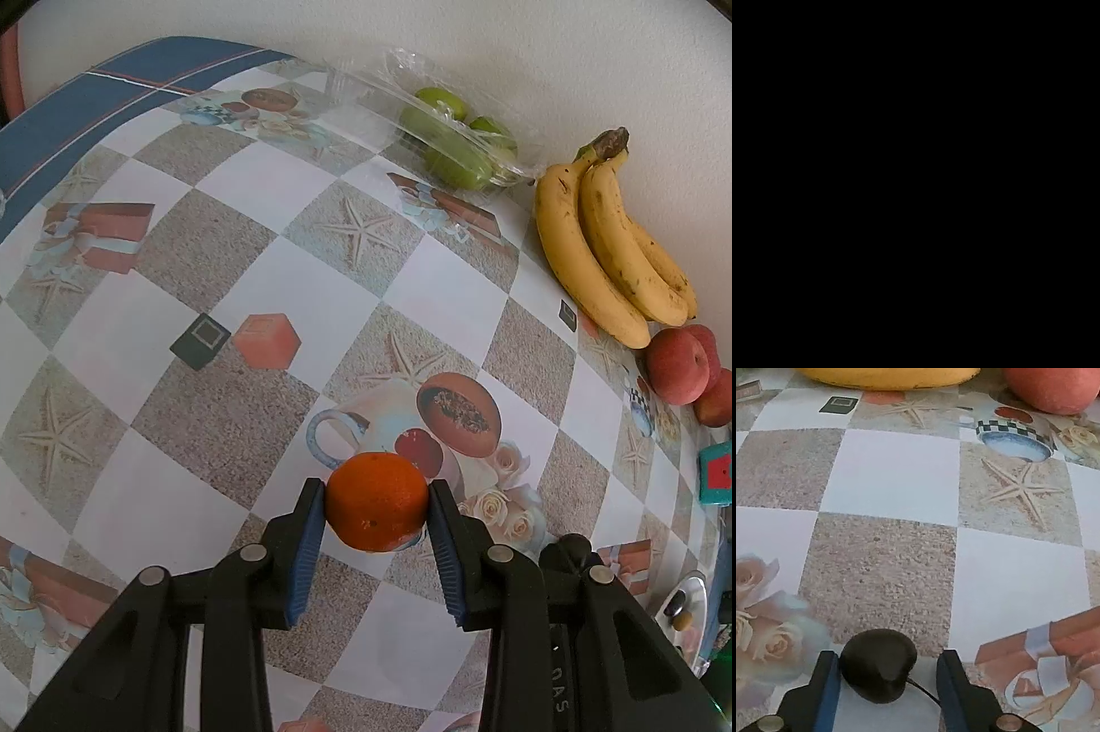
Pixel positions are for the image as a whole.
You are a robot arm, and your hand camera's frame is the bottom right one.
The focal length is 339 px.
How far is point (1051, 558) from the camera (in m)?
0.146
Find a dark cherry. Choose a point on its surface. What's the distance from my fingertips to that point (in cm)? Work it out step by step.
Where the fingertips would meet: at (887, 667), depth: about 12.9 cm
Dark cherry: at (880, 672), depth: about 11.0 cm
Forward = object depth - fingertip depth = 11.0 - 12.9 = -1.9 cm
Right of the fingertips: about -0.3 cm
Down from the fingertips: about -0.4 cm
Straight-line distance = sqrt(forward^2 + right^2 + down^2) = sqrt((-1.9)^2 + (-0.3)^2 + (-0.4)^2) = 2.0 cm
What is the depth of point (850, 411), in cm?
19.8
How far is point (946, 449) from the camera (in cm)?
17.8
